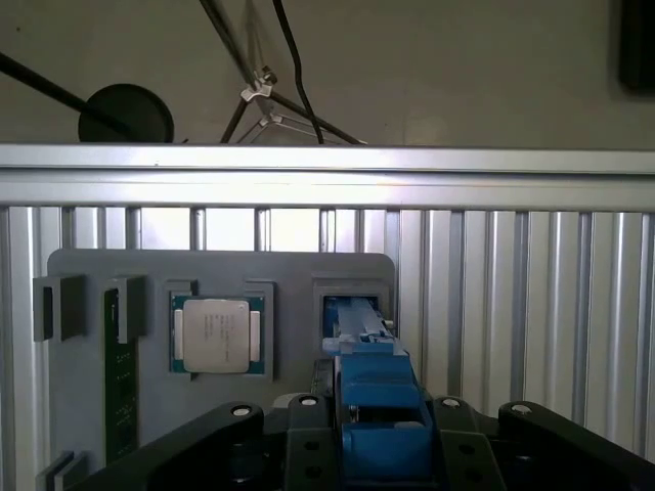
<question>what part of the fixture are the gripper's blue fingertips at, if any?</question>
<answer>the rightmost slot of the grey plate</answer>
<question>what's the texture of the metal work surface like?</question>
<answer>It has parallel raised ridges and grooves running along it.</answer>
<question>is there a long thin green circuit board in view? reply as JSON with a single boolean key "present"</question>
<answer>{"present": true}</answer>
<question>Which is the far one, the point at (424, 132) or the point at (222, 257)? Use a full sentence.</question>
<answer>Depth comparison of the point at (424, 132) and the point at (222, 257): the farther is the point at (424, 132).</answer>
